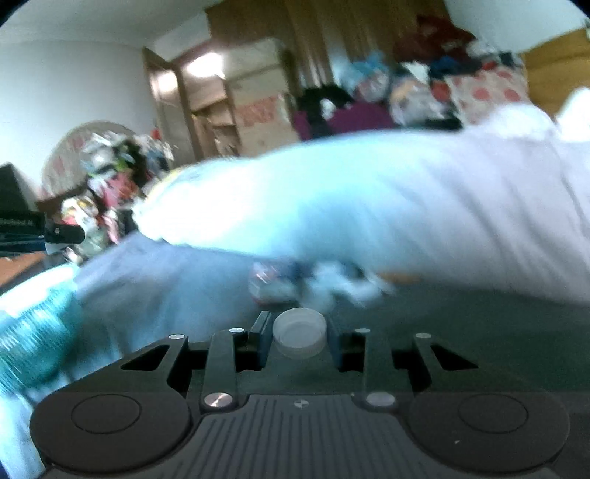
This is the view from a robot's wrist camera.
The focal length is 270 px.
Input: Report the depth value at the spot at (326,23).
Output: Roughly 1.550 m from the viewpoint.
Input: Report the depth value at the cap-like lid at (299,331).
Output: Roughly 0.129 m from the viewpoint.
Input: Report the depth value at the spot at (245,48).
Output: Roughly 1.469 m from the viewpoint.
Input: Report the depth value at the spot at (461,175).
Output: Roughly 0.313 m from the viewpoint.
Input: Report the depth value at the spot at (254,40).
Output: Roughly 1.709 m from the viewpoint.
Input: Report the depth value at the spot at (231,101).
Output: Roughly 1.707 m from the viewpoint.
